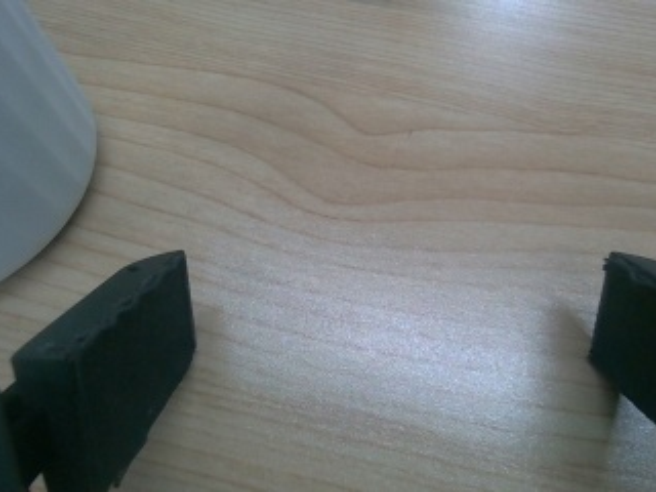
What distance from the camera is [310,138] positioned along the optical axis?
12.7cm

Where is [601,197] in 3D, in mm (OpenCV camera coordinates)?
(72, -13, 113)

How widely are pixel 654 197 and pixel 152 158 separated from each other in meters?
0.136

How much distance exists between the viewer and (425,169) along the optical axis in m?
0.120

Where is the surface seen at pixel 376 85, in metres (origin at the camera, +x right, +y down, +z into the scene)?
(0.015, -0.049, 0.135)

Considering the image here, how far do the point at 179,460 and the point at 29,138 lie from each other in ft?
0.241

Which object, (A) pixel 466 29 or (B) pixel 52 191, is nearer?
(B) pixel 52 191

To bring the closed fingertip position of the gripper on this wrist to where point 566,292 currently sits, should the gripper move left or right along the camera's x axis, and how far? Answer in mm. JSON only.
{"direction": "right", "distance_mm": 41}

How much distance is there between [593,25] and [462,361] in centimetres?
12.5

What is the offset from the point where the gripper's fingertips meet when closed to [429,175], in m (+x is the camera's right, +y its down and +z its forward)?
(0.012, -0.026, 0.007)

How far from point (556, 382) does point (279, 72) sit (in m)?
0.115

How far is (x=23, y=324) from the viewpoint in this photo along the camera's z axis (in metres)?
0.106

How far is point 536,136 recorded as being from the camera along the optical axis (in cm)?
12.4

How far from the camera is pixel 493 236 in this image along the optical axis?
0.110 metres

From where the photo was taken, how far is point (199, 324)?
10.4cm

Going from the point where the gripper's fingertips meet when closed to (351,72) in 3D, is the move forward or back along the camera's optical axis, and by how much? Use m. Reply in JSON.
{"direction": "forward", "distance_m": 0.026}

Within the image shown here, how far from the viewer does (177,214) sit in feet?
0.387

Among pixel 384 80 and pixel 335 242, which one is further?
pixel 384 80

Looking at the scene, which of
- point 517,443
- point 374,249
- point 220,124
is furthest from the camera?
point 220,124

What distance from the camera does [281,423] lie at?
3.66 inches

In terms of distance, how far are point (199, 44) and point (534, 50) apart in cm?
10.8

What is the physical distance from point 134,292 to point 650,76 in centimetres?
15.6

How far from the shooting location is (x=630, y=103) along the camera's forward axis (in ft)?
0.418

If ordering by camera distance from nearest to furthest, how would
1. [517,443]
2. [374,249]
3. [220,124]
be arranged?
[517,443] < [374,249] < [220,124]

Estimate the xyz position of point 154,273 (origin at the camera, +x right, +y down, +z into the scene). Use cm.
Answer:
(-2.9, 0.5, 7.5)

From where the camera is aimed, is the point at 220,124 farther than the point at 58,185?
Yes

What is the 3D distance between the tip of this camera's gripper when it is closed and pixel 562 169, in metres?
0.056
